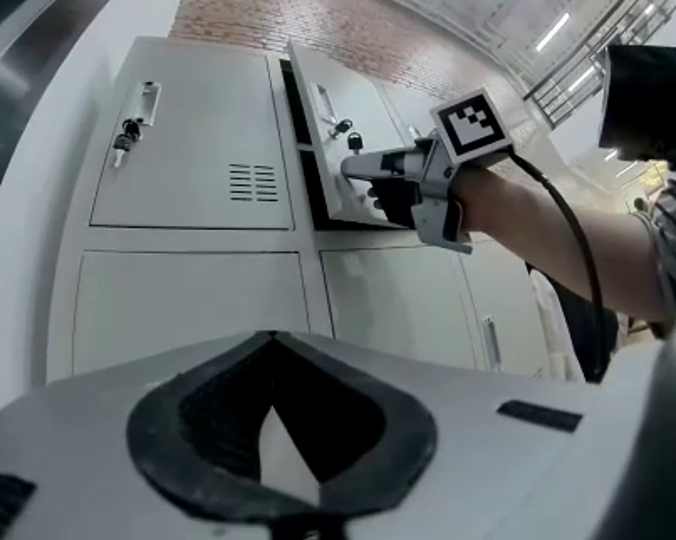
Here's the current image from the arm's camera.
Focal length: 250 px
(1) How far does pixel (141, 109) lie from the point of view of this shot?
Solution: 24.8 centimeters
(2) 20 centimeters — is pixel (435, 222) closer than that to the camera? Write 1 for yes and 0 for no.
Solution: 0
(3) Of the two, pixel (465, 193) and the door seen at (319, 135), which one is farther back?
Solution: the door seen at (319, 135)
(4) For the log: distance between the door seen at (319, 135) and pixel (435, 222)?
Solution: 20.0 centimeters
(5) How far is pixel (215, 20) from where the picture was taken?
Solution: 88.1 centimeters
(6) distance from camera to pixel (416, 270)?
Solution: 41.4 centimeters
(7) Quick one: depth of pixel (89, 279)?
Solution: 18.7 centimeters
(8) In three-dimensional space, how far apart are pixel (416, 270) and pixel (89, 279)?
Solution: 44.1 centimeters
